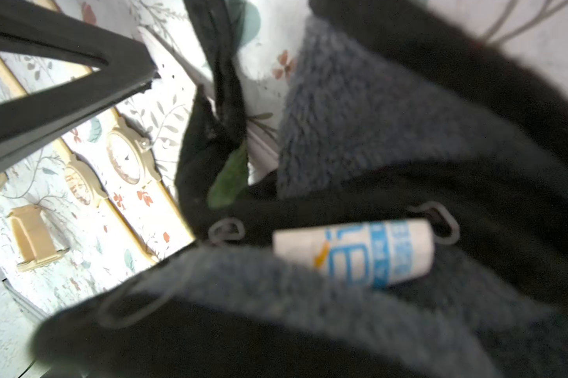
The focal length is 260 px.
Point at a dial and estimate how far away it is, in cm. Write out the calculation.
Position in the image: (124, 159)
Edges: (107, 142), (140, 176)
Size in pixels = sqrt((140 - 107)^2 + (176 - 142)^2) = 47 px
True size: about 2.6 cm
Depth = focal length * true size / size in pixels = 260 * 2.6 / 47 = 14.4 cm
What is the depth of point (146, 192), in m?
0.160
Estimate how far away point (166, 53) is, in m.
0.115
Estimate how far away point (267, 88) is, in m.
0.098
